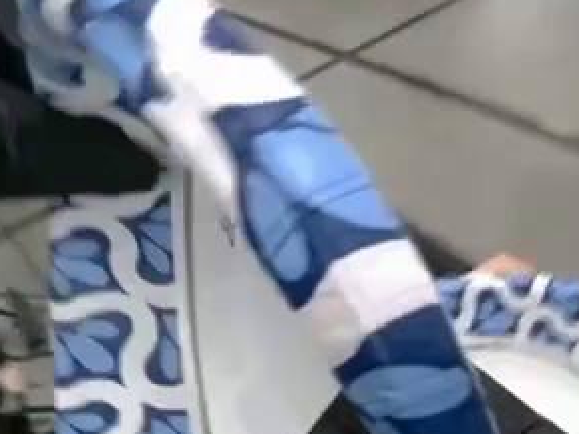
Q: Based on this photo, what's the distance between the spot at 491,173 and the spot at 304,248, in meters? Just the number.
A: 2.16
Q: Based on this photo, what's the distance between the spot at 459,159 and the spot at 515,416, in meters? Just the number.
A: 2.23
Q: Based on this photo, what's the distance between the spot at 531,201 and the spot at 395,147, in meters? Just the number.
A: 0.62
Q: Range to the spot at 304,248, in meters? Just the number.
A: 0.06
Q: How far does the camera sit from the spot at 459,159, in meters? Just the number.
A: 2.22
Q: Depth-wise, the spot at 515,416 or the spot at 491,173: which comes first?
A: spot at 515,416
